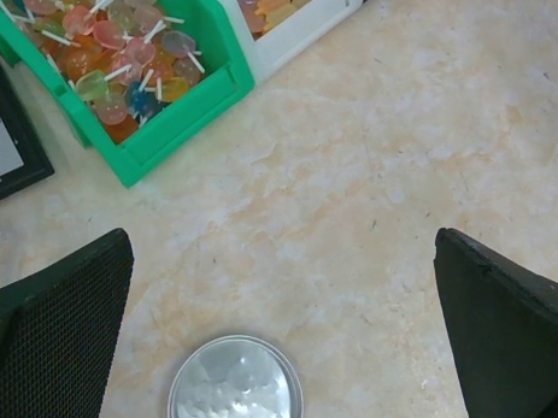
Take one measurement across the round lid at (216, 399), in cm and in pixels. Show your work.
Real size ≈ 8.6 cm
Edge pixels: (169, 399), (301, 399)
Apparent size = 301 - 169 = 132 px
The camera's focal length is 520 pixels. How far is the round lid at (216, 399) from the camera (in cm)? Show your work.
Distance from the camera = focal length · real size / apparent size = 520 · 8.6 / 132 = 33.9 cm
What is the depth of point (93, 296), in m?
0.118
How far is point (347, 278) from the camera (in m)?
0.376
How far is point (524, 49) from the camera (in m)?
0.472
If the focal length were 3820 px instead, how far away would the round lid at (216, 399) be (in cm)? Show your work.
Distance from the camera = focal length · real size / apparent size = 3820 · 8.6 / 132 = 248.9 cm
